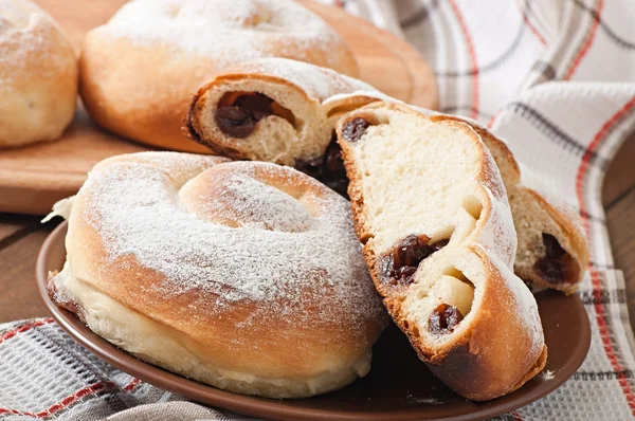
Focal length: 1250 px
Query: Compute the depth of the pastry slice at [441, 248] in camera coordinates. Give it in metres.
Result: 0.416 m
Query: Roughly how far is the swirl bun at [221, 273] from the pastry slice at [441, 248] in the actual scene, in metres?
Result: 0.074 m
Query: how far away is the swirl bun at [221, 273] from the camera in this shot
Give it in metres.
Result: 0.405 m
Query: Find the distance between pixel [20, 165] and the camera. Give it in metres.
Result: 0.556 m
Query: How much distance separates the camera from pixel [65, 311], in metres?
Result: 0.417 m
